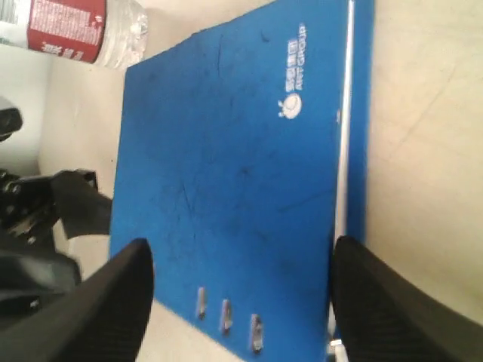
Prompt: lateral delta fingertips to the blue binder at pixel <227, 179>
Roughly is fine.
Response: 4mm to the left, more or less.

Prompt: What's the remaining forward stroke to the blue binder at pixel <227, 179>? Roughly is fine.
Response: 35mm in the pointing direction.

